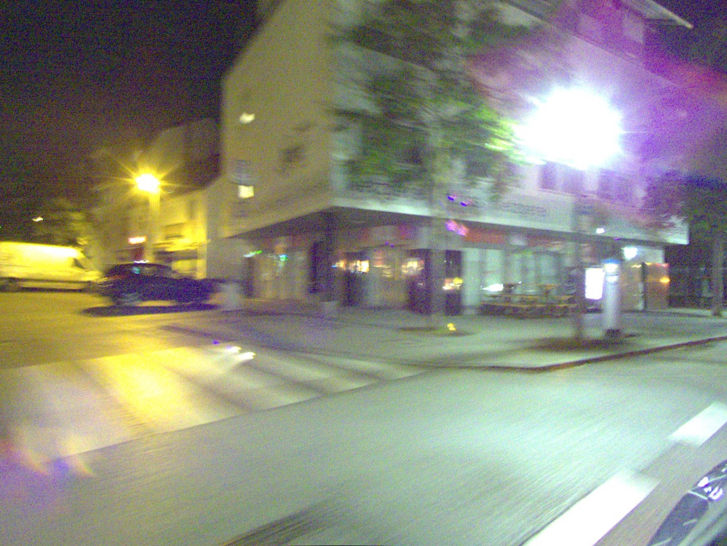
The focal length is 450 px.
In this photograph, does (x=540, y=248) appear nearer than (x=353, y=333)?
No

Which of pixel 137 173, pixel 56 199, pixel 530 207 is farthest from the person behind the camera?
pixel 137 173

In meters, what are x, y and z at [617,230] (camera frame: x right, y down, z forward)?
(10.88, -1.75, 19.99)

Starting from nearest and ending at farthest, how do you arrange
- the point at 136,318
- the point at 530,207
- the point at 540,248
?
the point at 136,318 → the point at 530,207 → the point at 540,248

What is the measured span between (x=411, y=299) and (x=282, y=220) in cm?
528

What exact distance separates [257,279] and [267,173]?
21.5 feet

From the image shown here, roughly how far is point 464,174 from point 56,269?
77.4 feet

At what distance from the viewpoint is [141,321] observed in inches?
471

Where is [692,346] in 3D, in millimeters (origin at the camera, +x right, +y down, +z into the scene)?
(7216, 1536, 10325)

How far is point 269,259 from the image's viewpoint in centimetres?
2151

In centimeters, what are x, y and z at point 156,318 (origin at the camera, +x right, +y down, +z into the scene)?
(-594, 124, 1263)

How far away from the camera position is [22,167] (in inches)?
1061

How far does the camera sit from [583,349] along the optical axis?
846 cm

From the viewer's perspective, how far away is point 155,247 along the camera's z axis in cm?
3034

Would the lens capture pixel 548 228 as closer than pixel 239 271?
Yes

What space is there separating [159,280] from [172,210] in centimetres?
1354

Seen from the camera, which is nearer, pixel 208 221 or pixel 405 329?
pixel 405 329

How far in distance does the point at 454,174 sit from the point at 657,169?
12.8 m

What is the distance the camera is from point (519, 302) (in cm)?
1509

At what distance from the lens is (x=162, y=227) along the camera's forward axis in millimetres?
29596

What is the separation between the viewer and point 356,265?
17.1 metres

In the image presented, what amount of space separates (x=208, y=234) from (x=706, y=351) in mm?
23341

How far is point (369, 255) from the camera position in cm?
1746
